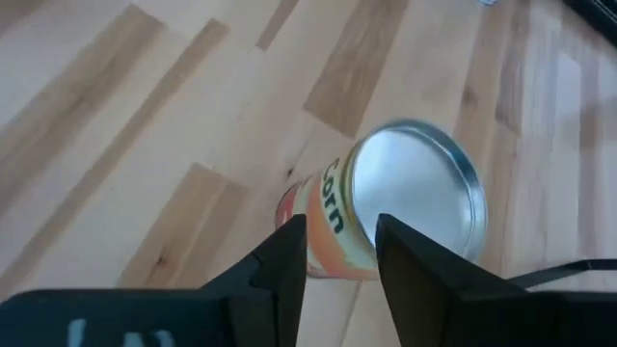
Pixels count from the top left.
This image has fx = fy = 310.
Q: What's the camera depth reading for the surface at x=386, y=324? Measure in mm.
A: 209mm
Q: Between the surface at x=255, y=31 and the surface at x=460, y=24, which is nearer the lens?
A: The surface at x=255, y=31
Q: depth of the surface at x=390, y=55
Measure in mm.
A: 288mm
Q: What's the distance between the surface at x=99, y=66 and the surface at x=386, y=324? Measure in mm.
A: 244mm
Q: Of the surface at x=99, y=66 and the surface at x=521, y=85, which lies nearer to the camera?
A: The surface at x=99, y=66
Q: Could you estimate how far the surface at x=435, y=169 is from the camera? Measure in mm.
A: 136mm
Q: What distance separates the surface at x=390, y=55 from the surface at x=255, y=31? Measure in mm.
A: 126mm
Q: Taking depth into account, what's the distance between the surface at x=460, y=24 and the surface at x=435, y=169? Measure in mm.
A: 287mm
